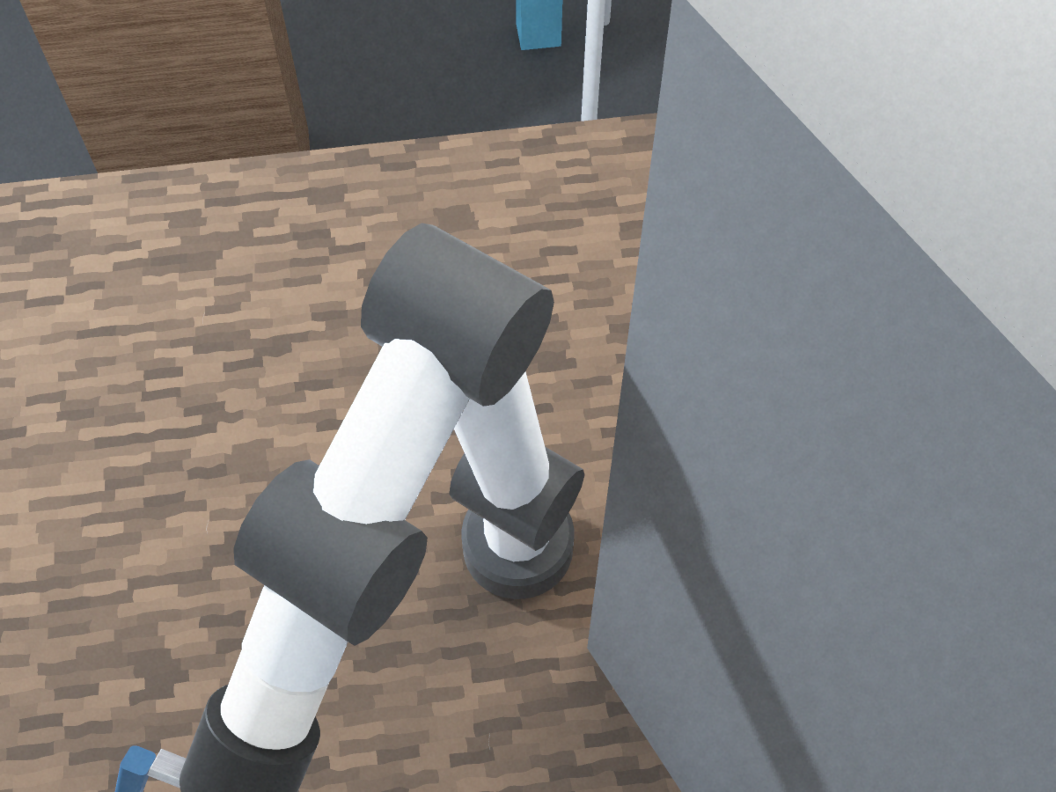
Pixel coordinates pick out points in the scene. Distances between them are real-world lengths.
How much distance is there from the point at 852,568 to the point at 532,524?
0.392 meters

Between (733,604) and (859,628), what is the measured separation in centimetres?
12.0

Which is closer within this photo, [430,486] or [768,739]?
[768,739]

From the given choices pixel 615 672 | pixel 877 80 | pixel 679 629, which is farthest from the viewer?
pixel 615 672

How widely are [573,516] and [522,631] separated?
0.103 m

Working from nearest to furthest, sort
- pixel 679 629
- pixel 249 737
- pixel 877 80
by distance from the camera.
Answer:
1. pixel 877 80
2. pixel 249 737
3. pixel 679 629

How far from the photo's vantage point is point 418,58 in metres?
2.493

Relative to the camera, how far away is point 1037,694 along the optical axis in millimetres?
398

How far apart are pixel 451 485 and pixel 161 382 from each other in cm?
32.5

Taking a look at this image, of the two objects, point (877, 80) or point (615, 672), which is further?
point (615, 672)

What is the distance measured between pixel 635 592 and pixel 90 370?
55.1cm

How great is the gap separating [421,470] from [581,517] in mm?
399

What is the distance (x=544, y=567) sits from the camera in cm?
93.7

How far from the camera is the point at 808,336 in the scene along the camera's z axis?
16.56 inches

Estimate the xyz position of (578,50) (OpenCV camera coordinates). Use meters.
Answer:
(0.101, -0.687, 2.504)

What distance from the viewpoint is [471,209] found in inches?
45.20

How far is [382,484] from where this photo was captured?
604 millimetres

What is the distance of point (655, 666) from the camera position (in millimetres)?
794

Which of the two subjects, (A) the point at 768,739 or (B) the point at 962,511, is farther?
(A) the point at 768,739

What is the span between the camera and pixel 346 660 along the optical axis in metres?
0.938

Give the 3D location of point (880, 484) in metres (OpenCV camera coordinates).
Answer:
(0.119, 0.030, 0.424)

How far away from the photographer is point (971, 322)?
13.29 inches

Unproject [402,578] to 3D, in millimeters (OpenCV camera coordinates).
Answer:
(-63, 92, 632)
